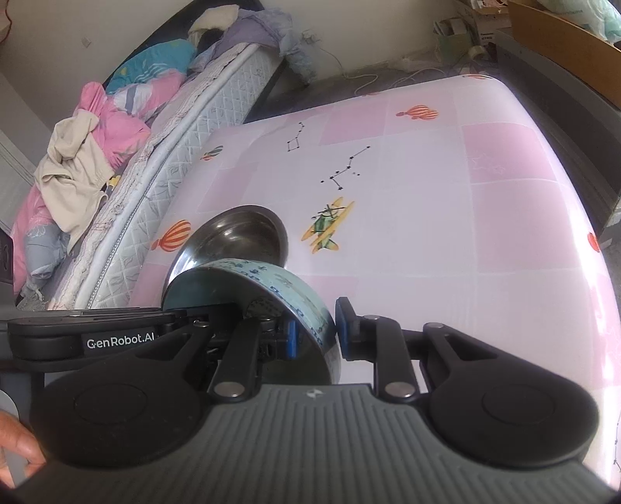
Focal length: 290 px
How far away from the viewer does the spot at 255,112 sit? (in cm) A rough figure will do. Write numbers in words. one hundred twenty-one centimetres
What's the distance from my viewpoint to the spot at 378,351? (in cm) A rough figure will do. Write numbers in words. seven centimetres
Say which is nearer to the lens: the spot at 150,253 or the spot at 203,142. the spot at 150,253
Along the optical axis, what's the offset from the spot at 147,165 to the spot at 264,46? (in cm) A rough figure will do. Write numbers in words. fifty centimetres
